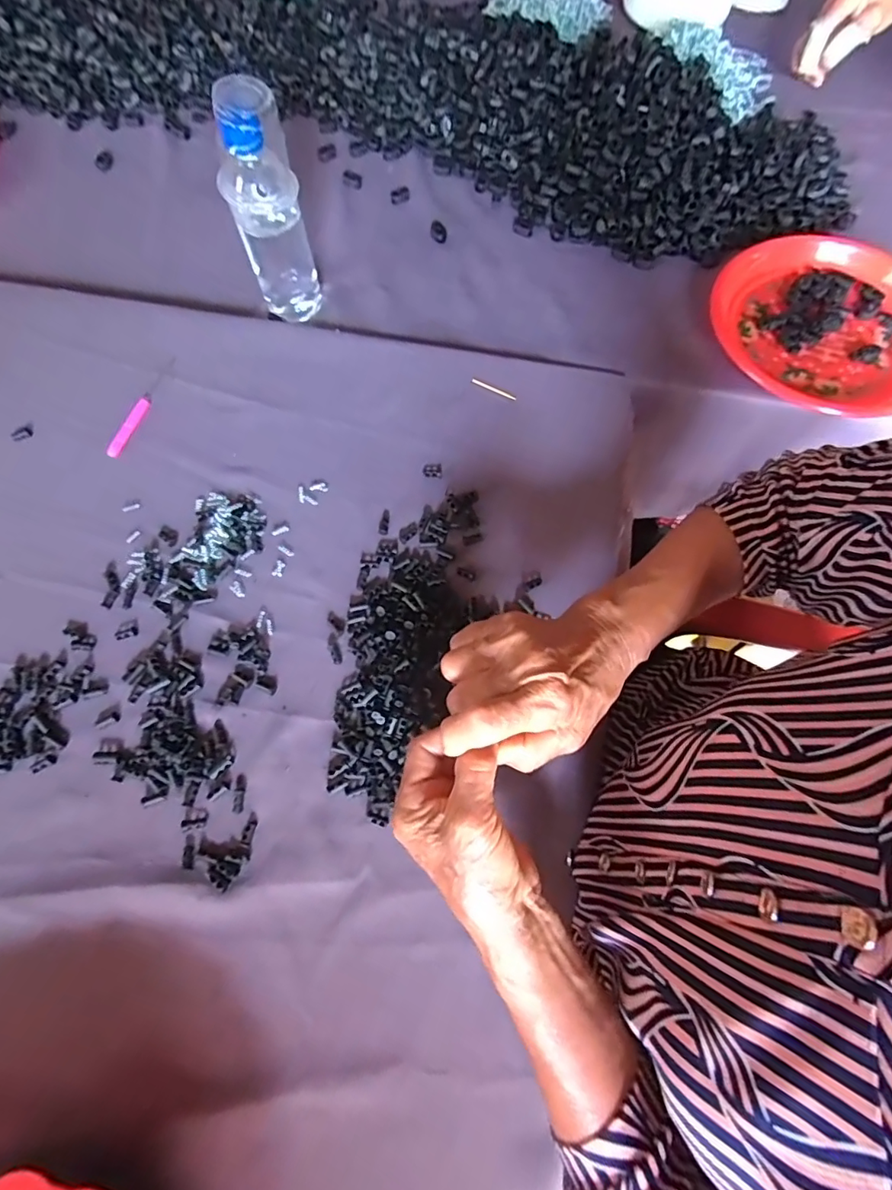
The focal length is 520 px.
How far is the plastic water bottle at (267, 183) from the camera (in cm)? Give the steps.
Edges: (227, 75), (296, 322)
Physical span across the view ≈ 23.2 cm
Span in pixels = sqrt((296 - 227)^2 + (322 - 75)^2) = 256 px
Distance from the camera = focal length * physical span / span in pixels = 520 * 23.2 / 256 = 47.1 cm
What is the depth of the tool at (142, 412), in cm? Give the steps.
Edges: (173, 358), (109, 458)
Physical span across the view ≈ 11.0 cm
Span in pixels = sqrt((173 - 109)^2 + (458 - 358)^2) = 119 px
Distance from the camera = focal length * physical span / span in pixels = 520 * 11.0 / 119 = 48.1 cm
